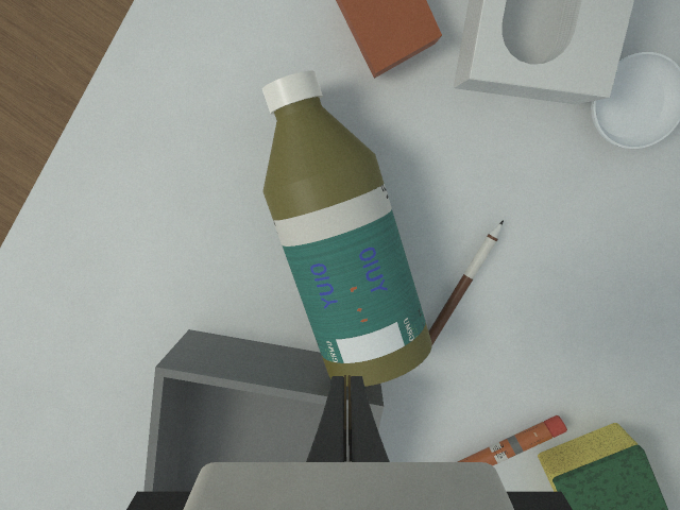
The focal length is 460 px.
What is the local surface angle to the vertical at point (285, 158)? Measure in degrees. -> 48 deg
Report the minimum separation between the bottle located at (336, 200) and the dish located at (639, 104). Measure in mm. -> 130 millimetres
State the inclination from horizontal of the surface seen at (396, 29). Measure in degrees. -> 0 deg
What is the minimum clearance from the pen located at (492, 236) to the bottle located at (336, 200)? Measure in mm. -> 14 millimetres
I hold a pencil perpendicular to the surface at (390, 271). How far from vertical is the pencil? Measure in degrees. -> 42 deg
